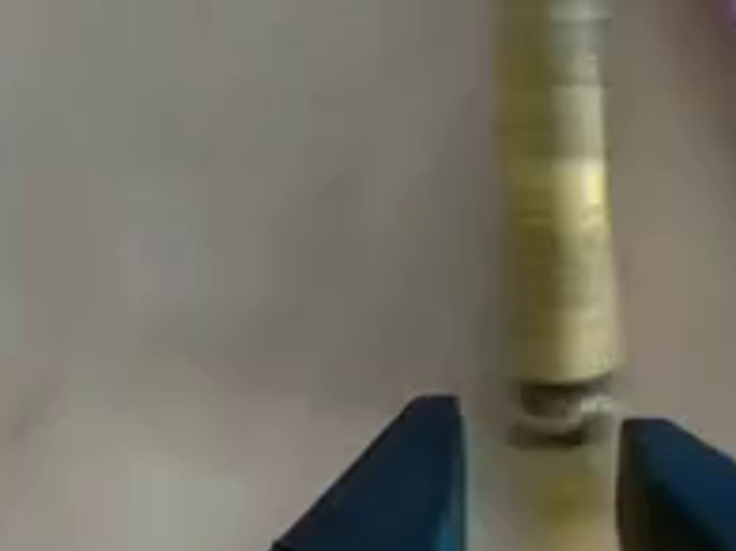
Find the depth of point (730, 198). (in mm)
111
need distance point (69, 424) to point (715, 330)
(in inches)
2.5
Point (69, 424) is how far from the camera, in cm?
12.3
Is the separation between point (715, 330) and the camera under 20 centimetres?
yes
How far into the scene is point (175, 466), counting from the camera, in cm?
12.2
